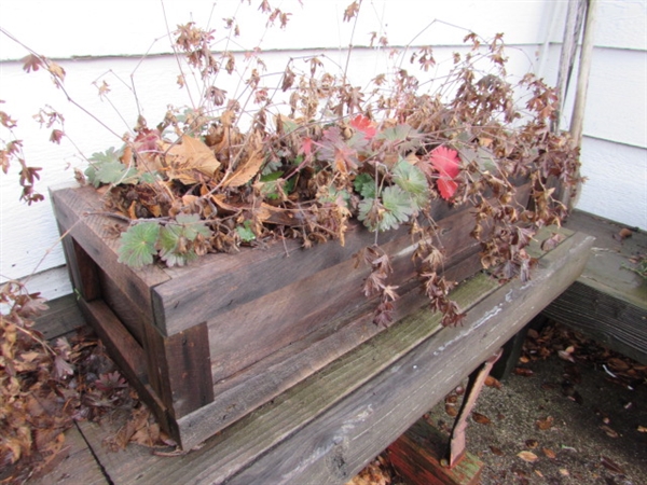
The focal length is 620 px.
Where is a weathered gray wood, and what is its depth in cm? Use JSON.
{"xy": [293, 364], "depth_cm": 82.8}
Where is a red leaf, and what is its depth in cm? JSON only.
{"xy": [445, 169], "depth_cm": 88.1}
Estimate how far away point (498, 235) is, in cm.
90.3
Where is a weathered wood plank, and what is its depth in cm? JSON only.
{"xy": [270, 271], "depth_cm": 72.0}
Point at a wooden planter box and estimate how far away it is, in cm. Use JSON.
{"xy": [236, 310], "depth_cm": 73.7}
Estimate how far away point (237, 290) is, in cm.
69.4
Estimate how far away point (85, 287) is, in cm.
90.5
